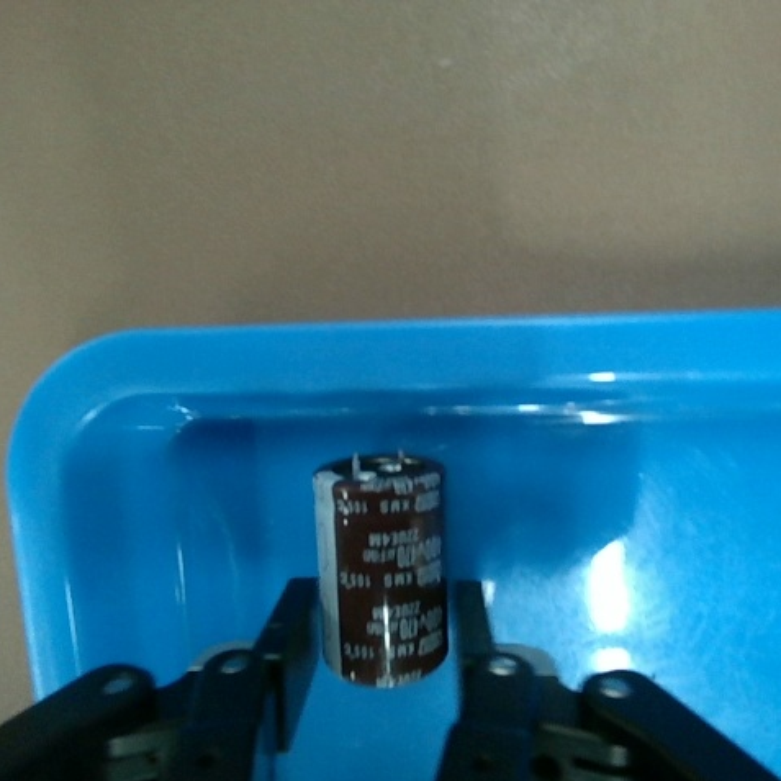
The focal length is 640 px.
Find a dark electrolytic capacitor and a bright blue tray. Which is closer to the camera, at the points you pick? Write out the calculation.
Dark electrolytic capacitor: at (379, 503), depth ~ 12.7 cm
Bright blue tray: at (696, 500), depth ~ 14.9 cm
Depths: 12.7 < 14.9
Closer: dark electrolytic capacitor
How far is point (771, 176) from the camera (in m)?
0.140
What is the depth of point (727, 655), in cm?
15.3
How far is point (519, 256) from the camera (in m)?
0.149
